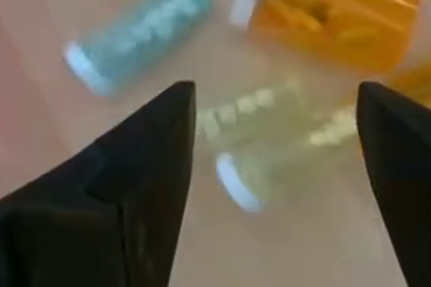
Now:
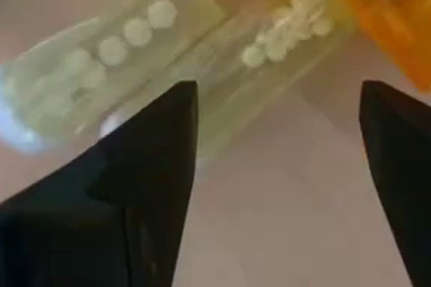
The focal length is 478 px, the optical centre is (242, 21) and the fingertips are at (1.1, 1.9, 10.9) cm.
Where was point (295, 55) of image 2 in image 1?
[345, 143]
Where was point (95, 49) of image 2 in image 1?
[217, 111]
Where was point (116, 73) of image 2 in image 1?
[228, 127]
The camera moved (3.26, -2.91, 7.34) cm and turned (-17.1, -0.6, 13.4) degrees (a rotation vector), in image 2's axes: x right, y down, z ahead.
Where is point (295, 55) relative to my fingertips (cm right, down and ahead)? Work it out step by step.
Same point in image 1: (345, 143)
Lens distortion: small
Corrected for the turn = (345, 143) rotated by (17.1, 0.6, -13.4) degrees = (356, -28)
Disparity in y = -28 - 55 = -83 px
Pixels from centre = -28 - 21 = -49 px
Depth = (focal length * move down - pixels from centre * move ahead) / disparity = (478 * (-2.91) - (-49) * 7.34) / (-83) = (-1390.98 - (-359.66)) / (-83) = -1031.32 / (-83) = 12.4 cm
Right of the camera = (x - centre x) * depth / focal length = (295 - 242) * 12.4 / 478 = 1.4 cm
Down from the camera = (y - centre y) * depth / focal length = (55 - 21) * 12.4 / 478 = 0.9 cm
Offset = (right, down, depth) - fingertips = (1.4, 0.9, 12.4) - (1.1, 1.9, 10.9) = (0.3, -1.0, 1.5) cm
Between the fingers? no
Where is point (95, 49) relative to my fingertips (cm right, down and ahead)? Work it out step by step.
Same point in image 1: (217, 111)
Lens distortion: small
Corrected for the turn = (217, 111) rotated by (17.1, 0.6, -13.4) degrees = (227, -29)
Disparity in x = 227 - 95 = 132 px
Pixels from centre = 227 - 242 = -15 px
Depth = (focal length * move right - pixels from centre * move ahead) / disparity = (478 * 3.26 - (-15) * 7.34) / 132 = (1558.28 - (-110.1)) / 132 = 1668.38 / 132 = 12.6 cm
Right of the camera = (x - centre x) * depth / focal length = (95 - 242) * 12.6 / 478 = -3.9 cm
Down from the camera = (y - centre y) * depth / focal length = (49 - 21) * 12.6 / 478 = 0.7 cm
Offset = (right, down, depth) - fingertips = (-3.9, 0.7, 12.6) - (1.1, 1.9, 10.9) = (-5.0, -1.2, 1.7) cm
Between the fingers? no
